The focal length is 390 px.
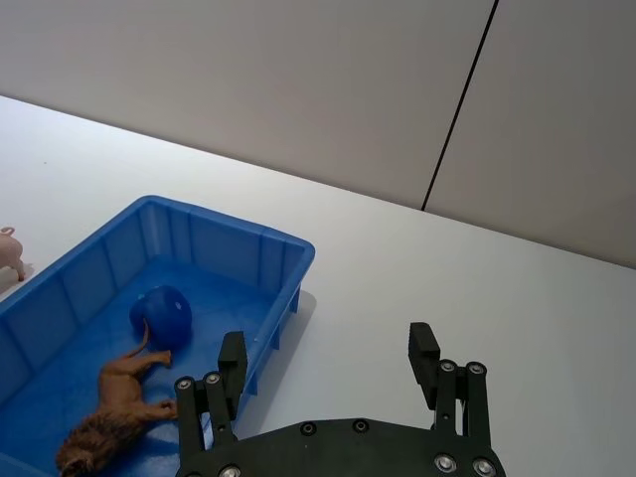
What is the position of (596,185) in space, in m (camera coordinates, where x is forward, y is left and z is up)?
(0.474, -0.343, 0.066)

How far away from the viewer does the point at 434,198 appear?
55.3cm

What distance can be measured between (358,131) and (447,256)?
0.670 ft

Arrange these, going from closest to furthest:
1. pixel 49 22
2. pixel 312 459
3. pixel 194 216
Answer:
pixel 312 459 → pixel 194 216 → pixel 49 22

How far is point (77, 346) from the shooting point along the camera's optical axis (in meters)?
0.321

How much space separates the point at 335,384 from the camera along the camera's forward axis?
0.333 meters

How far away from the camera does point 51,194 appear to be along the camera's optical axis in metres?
0.483

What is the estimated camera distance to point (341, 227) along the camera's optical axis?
20.06 inches

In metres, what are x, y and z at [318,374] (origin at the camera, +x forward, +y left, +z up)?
(0.338, -0.002, -0.117)

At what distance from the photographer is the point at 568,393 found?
1.169 ft

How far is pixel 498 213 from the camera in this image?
1.758 ft

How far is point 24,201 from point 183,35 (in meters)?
0.295

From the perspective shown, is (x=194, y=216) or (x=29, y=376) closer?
(x=29, y=376)

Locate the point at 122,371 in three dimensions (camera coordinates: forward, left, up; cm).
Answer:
(29.3, 14.6, -10.0)

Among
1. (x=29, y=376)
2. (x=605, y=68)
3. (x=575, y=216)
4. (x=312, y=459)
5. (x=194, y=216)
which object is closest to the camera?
(x=312, y=459)

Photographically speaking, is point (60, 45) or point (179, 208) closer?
point (179, 208)

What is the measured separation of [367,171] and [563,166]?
24.6cm

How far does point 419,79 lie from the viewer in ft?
1.540

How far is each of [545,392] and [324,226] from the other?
0.295 metres

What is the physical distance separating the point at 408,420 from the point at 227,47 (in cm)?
49.3

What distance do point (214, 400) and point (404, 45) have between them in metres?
0.446

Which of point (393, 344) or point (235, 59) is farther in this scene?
point (235, 59)

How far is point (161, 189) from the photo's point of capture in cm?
52.3
